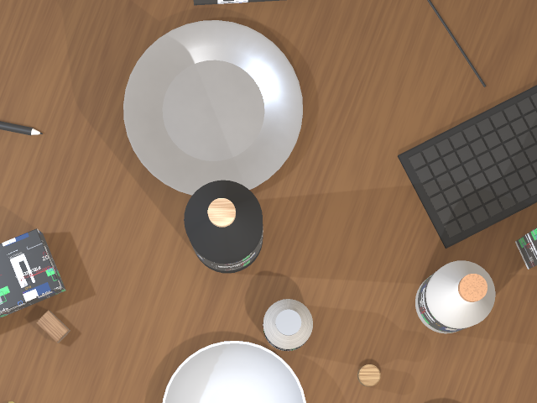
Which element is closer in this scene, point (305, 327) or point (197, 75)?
point (305, 327)

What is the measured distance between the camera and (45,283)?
2.20 m

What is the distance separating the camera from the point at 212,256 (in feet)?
6.66

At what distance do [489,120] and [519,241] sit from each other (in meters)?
0.16

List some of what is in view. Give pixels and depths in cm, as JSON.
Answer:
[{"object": "bottle", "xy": [288, 325], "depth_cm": 212.0}]

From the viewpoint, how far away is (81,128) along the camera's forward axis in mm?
2281

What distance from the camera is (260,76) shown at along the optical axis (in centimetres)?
228.2

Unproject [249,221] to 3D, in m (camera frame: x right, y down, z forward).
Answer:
(-0.021, 0.022, 2.009)

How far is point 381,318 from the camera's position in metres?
2.26

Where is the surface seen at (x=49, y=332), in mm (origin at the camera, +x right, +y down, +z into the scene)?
(-268, 160, 2228)

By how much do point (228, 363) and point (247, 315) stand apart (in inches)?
2.60

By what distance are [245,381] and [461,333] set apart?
274 millimetres

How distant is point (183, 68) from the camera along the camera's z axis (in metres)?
2.29

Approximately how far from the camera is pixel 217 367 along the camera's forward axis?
2.23 meters

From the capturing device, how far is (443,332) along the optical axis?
2222mm

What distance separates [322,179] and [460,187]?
171mm

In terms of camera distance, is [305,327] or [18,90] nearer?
[305,327]
